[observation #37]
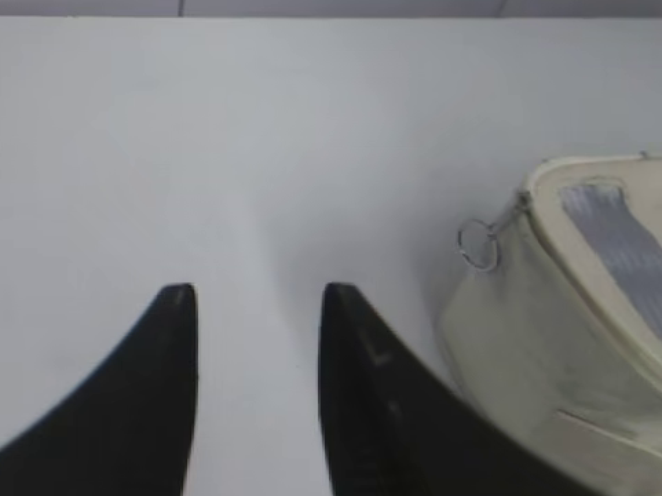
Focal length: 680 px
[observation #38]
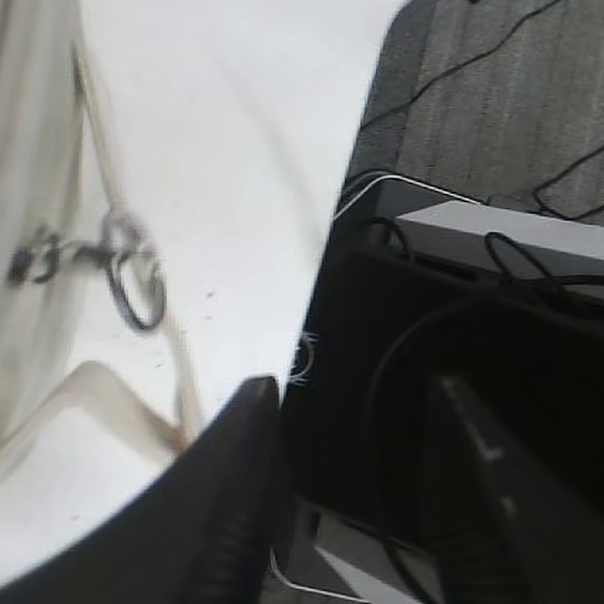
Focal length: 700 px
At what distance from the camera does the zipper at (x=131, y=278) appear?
24.4 cm

